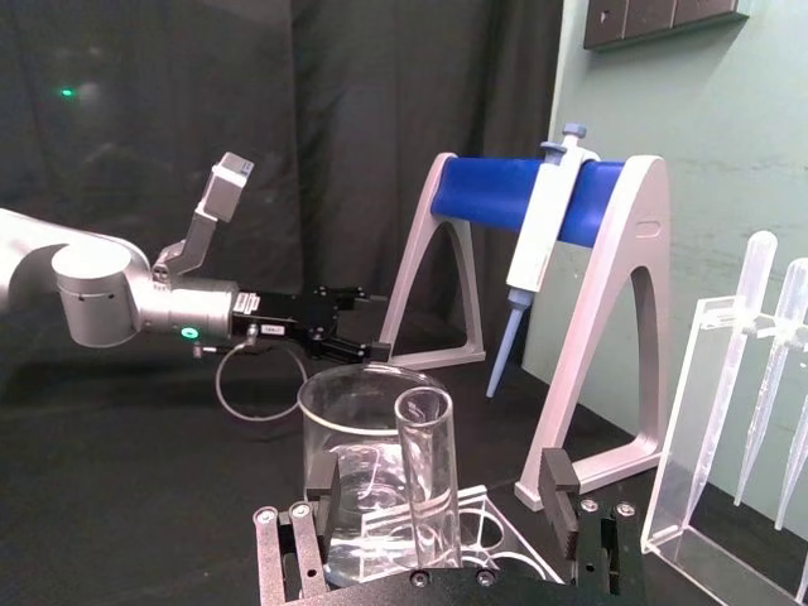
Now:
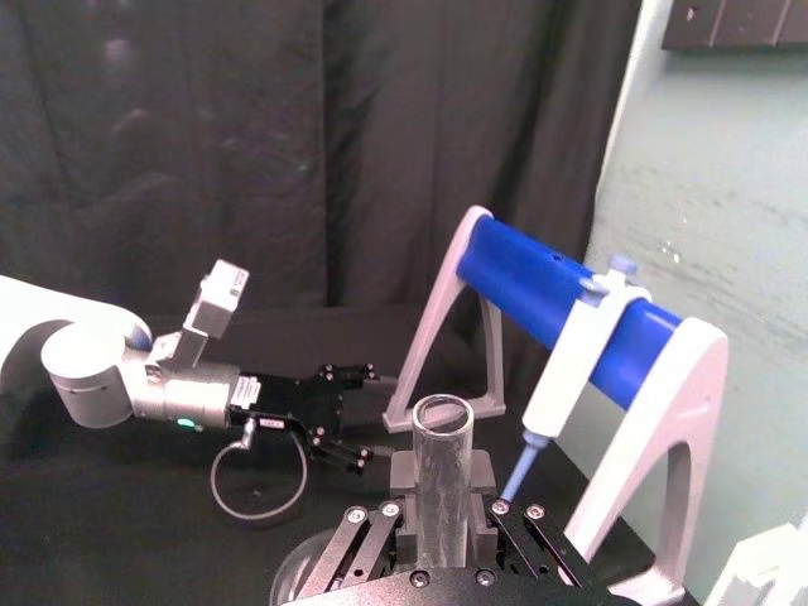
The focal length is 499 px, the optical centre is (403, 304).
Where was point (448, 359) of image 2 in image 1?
[428, 331]
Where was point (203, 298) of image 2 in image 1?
[216, 175]
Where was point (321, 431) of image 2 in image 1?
[321, 330]
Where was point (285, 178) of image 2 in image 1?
[261, 173]
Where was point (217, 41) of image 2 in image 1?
[197, 46]
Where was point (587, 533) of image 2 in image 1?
[574, 359]
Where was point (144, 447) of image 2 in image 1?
[139, 394]
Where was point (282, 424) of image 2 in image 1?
[282, 330]
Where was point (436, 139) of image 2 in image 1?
[397, 137]
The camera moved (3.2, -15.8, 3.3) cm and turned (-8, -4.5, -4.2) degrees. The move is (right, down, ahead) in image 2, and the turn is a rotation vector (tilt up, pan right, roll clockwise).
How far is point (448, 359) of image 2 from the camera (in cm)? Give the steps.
Same point in image 1: (428, 331)
Lens distortion: small
Corrected for the turn = (428, 331) rotated by (8, 4.5, 4.2) degrees = (468, 264)
Disparity in y = 264 - 359 = -95 px
Pixels from centre = 264 - 304 = -40 px
Depth = (focal length * move down - pixels from centre * move ahead) / disparity = (499 * (-15.8) - (-40) * 3.3) / (-95) = (-7884.2 - (-132)) / (-95) = -7752.2 / (-95) = 81.6 cm
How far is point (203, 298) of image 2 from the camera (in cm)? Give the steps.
Same point in image 1: (216, 175)
Lens distortion: small
Corrected for the turn = (216, 175) rotated by (8, 4.5, 4.2) degrees = (264, 89)
Disparity in y = 89 - 298 = -209 px
Pixels from centre = 89 - 304 = -215 px
Depth = (focal length * move down - pixels from centre * move ahead) / disparity = (499 * (-15.8) - (-215) * 3.3) / (-209) = (-7884.2 - (-709.5)) / (-209) = -7174.7 / (-209) = 34.3 cm
